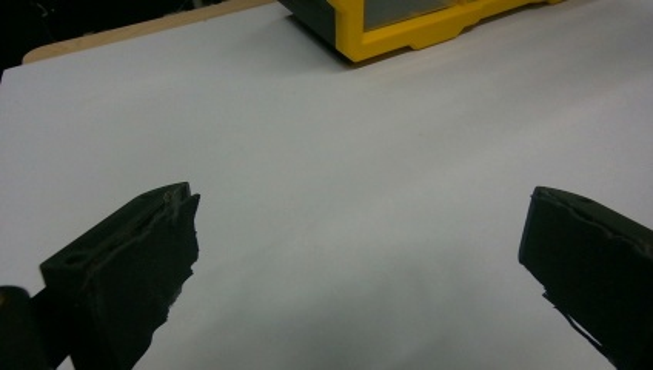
[INFO] depth of the spot at [411, 227]: 18.2 cm
[INFO] the spot at [111, 130] distance from lens: 24.6 cm
[INFO] farther from lens, the spot at [194, 148] or the spot at [519, 316]: The spot at [194, 148]
[INFO] measured depth of the spot at [592, 67]: 28.1 cm
[INFO] depth to the spot at [552, 148]: 21.8 cm
[INFO] the spot at [173, 341] depth from viewpoint: 14.7 cm
